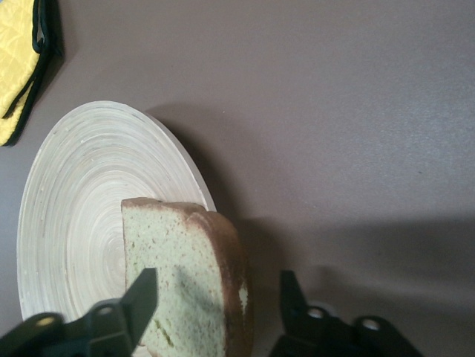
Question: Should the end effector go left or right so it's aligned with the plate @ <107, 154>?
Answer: left

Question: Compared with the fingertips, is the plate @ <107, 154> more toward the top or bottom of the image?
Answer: top

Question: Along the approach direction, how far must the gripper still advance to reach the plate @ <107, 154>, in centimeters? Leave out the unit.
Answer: 11.9

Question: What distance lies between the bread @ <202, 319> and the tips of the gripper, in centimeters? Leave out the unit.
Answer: 2.1

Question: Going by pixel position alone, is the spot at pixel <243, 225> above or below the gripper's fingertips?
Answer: above

